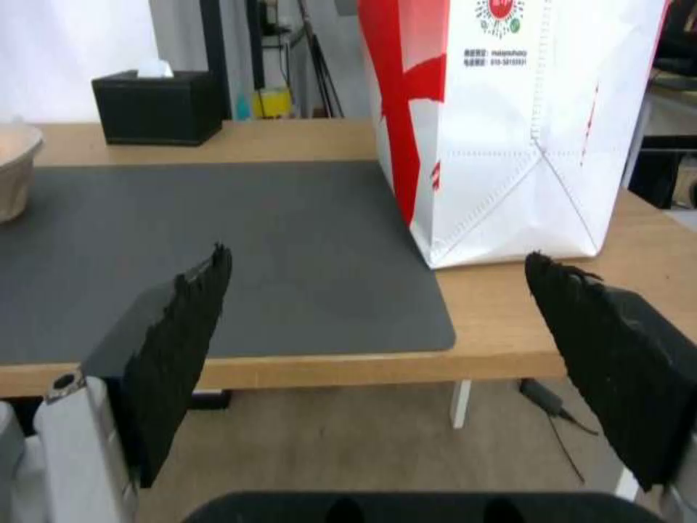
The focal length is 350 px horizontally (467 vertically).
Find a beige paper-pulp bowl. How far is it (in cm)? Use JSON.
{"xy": [13, 170], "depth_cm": 42.5}
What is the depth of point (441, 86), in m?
0.324
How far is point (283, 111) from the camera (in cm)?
107.2
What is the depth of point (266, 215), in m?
0.487
